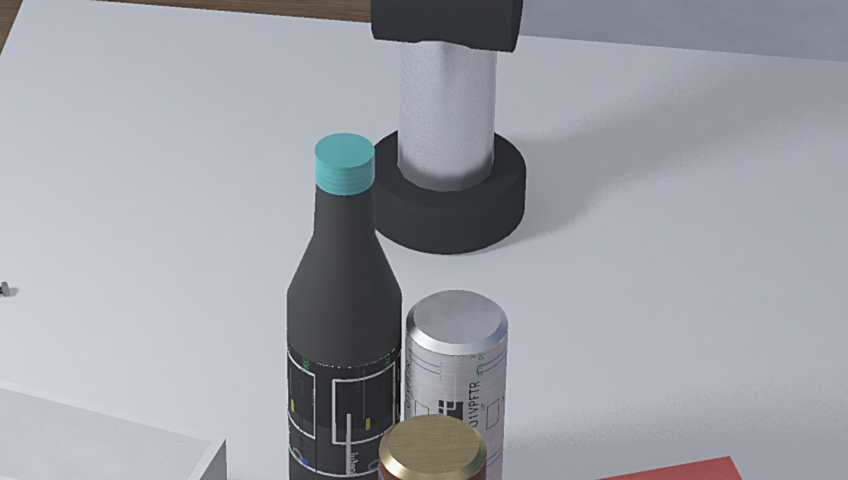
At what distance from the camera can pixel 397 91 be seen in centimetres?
202.2

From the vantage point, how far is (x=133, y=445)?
1665 millimetres

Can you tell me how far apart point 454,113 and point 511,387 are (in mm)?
170

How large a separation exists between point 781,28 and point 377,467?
1.93 m

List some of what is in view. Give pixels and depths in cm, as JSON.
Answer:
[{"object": "bottle", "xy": [342, 326], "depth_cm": 160.2}]

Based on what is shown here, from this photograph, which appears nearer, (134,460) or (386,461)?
(386,461)

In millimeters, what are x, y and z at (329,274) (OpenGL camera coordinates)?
(-48, -17, -1595)

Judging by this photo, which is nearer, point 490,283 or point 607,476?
point 607,476

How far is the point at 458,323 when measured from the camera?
5.305ft

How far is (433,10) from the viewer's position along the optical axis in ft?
5.88

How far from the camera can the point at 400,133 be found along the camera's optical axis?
6.163 ft

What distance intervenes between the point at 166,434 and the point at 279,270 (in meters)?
0.24

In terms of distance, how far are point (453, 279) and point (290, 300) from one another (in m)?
0.26

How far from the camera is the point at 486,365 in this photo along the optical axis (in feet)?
5.29

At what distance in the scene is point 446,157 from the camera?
186.3 centimetres

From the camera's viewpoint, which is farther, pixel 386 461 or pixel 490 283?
pixel 490 283

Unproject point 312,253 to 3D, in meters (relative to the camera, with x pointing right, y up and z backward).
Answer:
(-0.057, -0.007, -1.600)

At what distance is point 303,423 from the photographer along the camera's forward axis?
5.418 feet
